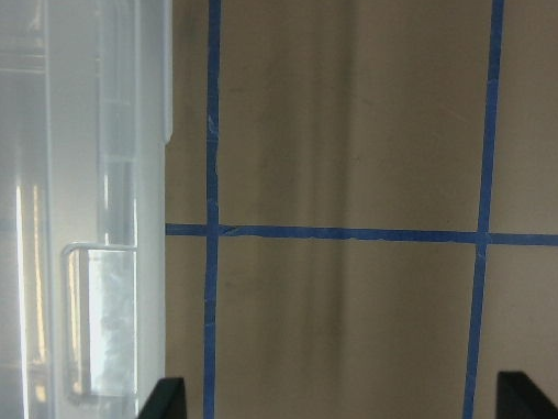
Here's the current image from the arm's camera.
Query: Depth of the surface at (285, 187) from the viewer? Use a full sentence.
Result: Along the camera's viewing axis, the surface at (285, 187) is 443 mm out.
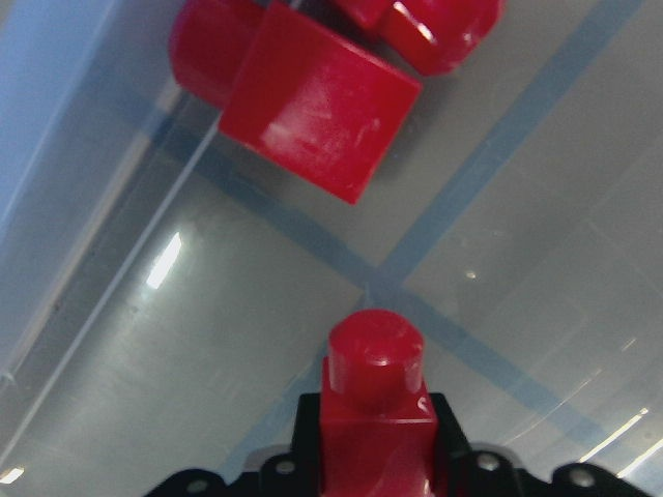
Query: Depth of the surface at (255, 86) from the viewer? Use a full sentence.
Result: Along the camera's viewing axis, the surface at (255, 86) is 106 mm out.
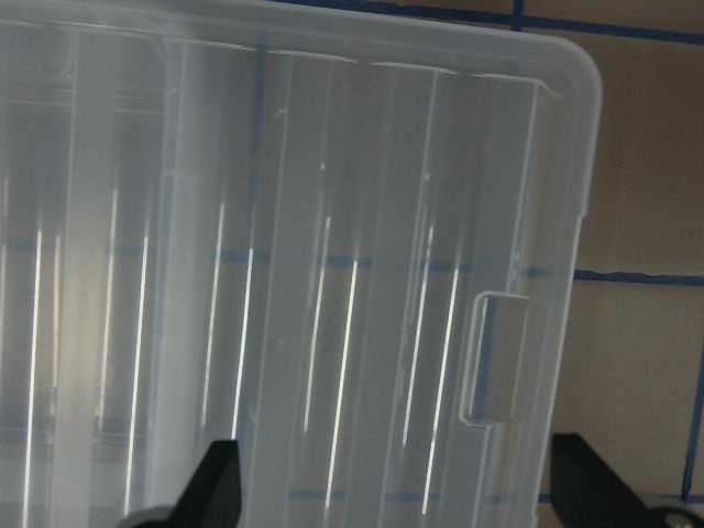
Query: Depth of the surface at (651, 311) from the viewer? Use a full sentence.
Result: Along the camera's viewing axis, the surface at (651, 311) is 536 mm out.
